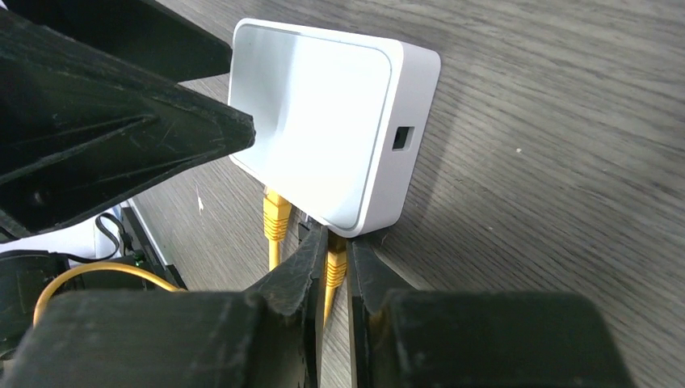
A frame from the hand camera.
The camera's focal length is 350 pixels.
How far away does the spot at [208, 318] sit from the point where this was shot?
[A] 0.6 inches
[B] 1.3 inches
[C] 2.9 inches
B
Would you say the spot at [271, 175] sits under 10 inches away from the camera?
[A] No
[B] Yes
B
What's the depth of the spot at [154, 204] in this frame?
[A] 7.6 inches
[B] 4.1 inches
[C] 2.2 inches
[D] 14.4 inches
D
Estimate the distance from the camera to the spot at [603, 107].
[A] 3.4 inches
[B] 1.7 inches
A
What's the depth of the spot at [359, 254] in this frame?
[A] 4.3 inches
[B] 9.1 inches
A
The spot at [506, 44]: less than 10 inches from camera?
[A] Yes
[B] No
A
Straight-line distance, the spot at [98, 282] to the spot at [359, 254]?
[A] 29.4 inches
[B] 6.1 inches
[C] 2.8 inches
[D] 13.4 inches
D
